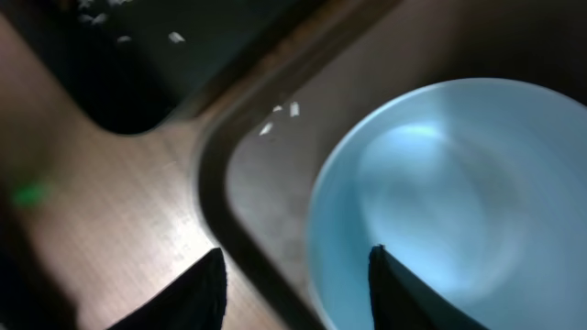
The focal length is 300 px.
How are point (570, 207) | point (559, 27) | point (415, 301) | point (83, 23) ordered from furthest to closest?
1. point (83, 23)
2. point (559, 27)
3. point (570, 207)
4. point (415, 301)

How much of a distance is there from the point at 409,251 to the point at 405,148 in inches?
2.05

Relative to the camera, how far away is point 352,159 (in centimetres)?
14.1

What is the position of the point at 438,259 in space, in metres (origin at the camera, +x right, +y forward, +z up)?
(0.074, 0.147, -0.048)

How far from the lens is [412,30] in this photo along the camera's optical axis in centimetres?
14.8

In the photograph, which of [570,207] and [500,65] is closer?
[570,207]

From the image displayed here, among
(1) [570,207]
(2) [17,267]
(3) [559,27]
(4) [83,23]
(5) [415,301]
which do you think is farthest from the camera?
(2) [17,267]

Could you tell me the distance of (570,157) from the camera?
10.6 cm

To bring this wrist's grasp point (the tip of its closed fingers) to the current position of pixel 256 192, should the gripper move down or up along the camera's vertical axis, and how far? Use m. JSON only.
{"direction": "up", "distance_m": 0.019}

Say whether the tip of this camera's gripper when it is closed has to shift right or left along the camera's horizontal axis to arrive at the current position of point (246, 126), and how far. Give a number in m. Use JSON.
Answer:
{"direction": "left", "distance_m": 0.023}

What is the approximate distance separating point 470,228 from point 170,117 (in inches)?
5.85

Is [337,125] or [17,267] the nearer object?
[337,125]

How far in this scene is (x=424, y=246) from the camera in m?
0.148

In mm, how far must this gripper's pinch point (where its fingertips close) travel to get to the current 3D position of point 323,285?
33

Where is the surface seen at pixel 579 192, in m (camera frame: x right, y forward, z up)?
(0.107, 0.109, -0.011)

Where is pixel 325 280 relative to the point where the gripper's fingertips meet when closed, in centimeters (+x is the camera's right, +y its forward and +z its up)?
(1.4, 2.8, -1.4)

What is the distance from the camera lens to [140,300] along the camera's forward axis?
180mm

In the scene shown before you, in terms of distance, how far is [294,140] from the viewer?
0.157m

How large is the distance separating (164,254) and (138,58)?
0.113 metres

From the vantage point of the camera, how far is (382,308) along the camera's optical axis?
0.082 m

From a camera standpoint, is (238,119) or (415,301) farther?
(238,119)

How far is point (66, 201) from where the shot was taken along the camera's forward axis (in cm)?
18.0

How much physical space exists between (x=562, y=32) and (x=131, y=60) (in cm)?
22.0

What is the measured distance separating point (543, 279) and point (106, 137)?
8.95 inches

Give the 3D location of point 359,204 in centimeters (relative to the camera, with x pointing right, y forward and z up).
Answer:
(3.5, 14.9, -2.1)

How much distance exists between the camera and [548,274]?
120 mm

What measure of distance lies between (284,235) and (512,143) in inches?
4.45
